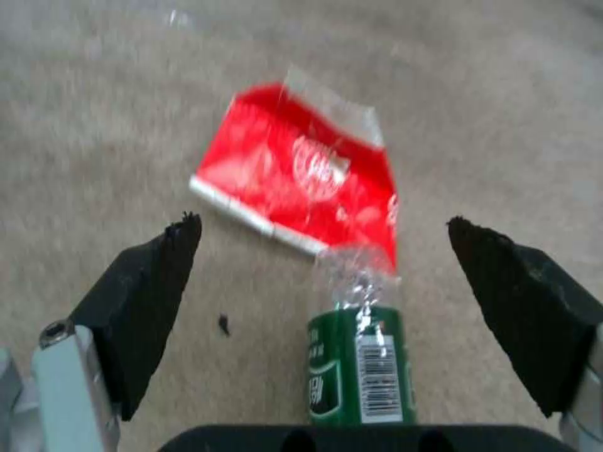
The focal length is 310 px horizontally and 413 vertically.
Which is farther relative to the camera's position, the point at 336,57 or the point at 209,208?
the point at 336,57

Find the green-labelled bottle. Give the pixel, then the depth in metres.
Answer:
(359, 370), 0.175 metres

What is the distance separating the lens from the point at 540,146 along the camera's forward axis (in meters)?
0.407

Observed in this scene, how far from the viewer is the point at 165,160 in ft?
0.853

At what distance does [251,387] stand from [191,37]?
280mm

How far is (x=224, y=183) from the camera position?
0.236m

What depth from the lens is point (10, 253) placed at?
0.202 metres

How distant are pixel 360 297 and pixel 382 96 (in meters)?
0.240

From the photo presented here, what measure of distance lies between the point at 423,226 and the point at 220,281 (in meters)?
0.194

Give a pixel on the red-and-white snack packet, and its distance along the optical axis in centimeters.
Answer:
(296, 170), 25.0 centimeters

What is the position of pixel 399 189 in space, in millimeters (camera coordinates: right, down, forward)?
(99, -29, 311)

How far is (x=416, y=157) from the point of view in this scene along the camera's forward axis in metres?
0.337

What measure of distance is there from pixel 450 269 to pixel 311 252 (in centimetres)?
13.5

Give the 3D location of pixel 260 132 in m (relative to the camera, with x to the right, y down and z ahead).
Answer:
(-0.034, -0.058, 0.250)

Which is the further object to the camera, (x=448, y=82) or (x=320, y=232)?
(x=448, y=82)

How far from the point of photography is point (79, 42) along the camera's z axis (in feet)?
0.941

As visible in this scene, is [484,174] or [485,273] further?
[484,174]

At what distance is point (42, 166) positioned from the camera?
231 mm

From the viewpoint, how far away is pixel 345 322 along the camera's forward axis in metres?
0.185
